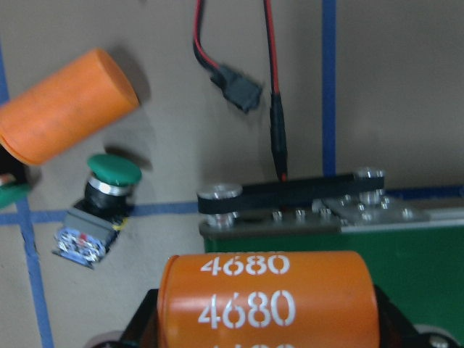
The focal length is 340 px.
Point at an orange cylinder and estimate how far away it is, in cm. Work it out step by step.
Location: (85, 96)
Edge pixels: (45, 80), (81, 139)
Apparent span = √((81 - 45)² + (139 - 80)²) = 69 px
Actual span ≈ 4.2 cm
Distance from the camera = focal length × actual span / apparent span = 340 × 4.2 / 69 = 20.7 cm
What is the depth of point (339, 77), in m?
0.25
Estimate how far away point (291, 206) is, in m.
0.20
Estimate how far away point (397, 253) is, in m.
0.20
